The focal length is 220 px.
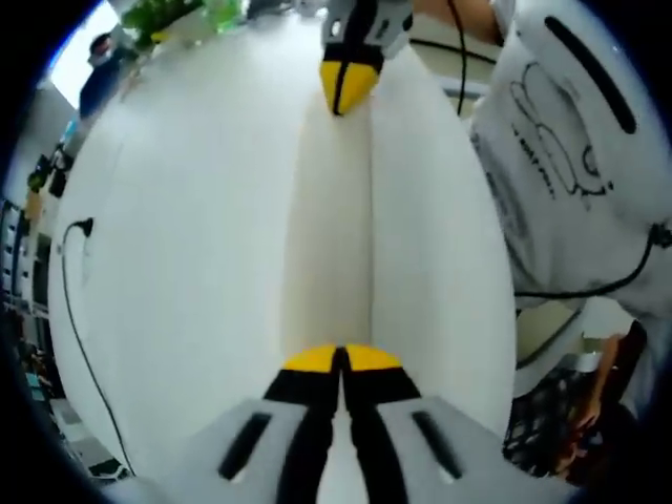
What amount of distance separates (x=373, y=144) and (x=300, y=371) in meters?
0.186

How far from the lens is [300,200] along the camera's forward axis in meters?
0.173

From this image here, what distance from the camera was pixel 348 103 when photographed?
0.491 ft

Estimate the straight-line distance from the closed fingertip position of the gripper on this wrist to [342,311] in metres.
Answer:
0.030

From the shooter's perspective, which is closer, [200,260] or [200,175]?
[200,260]

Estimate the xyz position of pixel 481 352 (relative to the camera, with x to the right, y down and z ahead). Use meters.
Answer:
(0.114, 0.084, 0.141)

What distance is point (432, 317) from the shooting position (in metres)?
0.150

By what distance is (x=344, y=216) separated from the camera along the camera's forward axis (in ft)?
0.555

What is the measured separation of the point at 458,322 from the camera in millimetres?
148

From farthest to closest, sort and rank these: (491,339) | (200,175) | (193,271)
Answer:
1. (200,175)
2. (193,271)
3. (491,339)

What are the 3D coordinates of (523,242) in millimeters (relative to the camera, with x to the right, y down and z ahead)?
(181, -8, 166)

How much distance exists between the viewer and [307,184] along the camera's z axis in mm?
177

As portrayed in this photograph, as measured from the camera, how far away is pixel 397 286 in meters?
0.156

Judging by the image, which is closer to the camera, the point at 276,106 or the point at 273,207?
the point at 273,207

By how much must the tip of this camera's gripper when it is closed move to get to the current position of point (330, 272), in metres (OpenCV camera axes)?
(-0.007, -0.034, 0.035)

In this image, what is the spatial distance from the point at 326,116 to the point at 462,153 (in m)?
0.144

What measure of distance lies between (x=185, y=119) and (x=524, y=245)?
45.2cm

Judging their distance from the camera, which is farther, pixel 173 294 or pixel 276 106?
pixel 276 106

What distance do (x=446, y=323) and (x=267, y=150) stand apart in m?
0.219

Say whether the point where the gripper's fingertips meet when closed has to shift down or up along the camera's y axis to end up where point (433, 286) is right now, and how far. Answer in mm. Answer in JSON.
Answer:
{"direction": "up", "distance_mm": 23}

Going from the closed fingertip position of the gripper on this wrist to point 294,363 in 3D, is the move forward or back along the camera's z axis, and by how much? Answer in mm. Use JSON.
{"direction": "back", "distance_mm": 40}

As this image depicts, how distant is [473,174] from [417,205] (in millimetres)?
74

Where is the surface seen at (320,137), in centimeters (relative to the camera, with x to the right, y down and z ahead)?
(-2.1, -10.7, 18.9)

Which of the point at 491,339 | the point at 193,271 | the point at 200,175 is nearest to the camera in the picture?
the point at 491,339

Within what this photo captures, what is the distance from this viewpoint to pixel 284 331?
5.94 inches

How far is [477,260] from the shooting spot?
0.520 ft

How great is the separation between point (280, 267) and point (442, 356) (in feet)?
0.468
